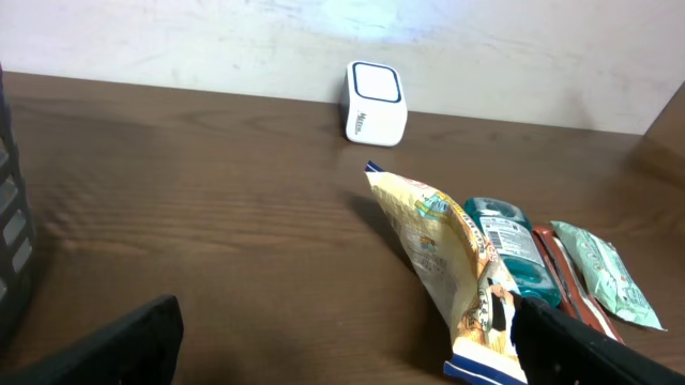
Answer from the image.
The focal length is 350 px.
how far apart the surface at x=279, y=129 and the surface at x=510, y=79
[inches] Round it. approximately 19 inches
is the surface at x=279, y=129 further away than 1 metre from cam no
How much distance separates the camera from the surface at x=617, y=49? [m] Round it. approximately 0.70 metres
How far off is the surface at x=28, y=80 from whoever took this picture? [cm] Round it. approximately 47 centimetres
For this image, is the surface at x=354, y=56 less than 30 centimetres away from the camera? no
